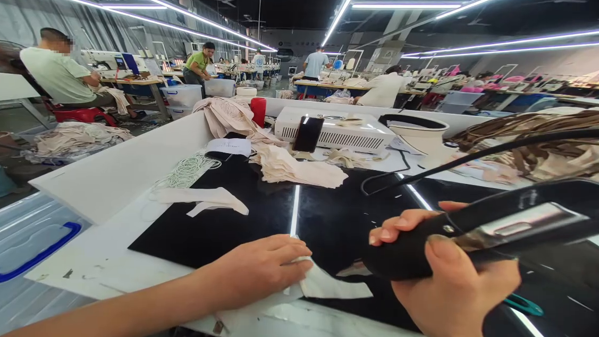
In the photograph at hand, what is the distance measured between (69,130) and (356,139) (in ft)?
5.805

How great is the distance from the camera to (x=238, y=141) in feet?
1.582

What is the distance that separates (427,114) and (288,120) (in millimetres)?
577

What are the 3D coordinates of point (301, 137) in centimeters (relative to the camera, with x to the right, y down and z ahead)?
(0.4, -14.3, 57.8)

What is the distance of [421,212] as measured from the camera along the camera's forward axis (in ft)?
0.617

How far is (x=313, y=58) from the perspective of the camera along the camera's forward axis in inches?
135.56

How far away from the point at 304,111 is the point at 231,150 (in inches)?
16.07

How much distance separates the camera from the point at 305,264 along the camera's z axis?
24.3 centimetres

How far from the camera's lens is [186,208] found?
29.4cm

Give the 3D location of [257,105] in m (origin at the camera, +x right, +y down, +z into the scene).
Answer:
(-0.165, -0.335, 0.617)

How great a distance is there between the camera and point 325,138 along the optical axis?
631mm

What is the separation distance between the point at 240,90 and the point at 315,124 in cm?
38.4

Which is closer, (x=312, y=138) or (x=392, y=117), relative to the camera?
(x=312, y=138)

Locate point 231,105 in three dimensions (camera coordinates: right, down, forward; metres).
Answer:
(-0.228, -0.286, 0.506)

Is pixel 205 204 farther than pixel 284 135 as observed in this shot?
No

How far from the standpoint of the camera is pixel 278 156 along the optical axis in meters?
0.383

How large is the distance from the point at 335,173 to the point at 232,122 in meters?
0.382

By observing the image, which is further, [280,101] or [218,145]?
[280,101]

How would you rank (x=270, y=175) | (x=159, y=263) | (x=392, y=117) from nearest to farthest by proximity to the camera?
1. (x=159, y=263)
2. (x=270, y=175)
3. (x=392, y=117)

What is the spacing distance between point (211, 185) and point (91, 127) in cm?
130.6

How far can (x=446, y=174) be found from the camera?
649 mm

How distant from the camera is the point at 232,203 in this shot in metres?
0.322

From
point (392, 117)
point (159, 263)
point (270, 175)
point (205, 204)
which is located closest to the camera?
point (159, 263)
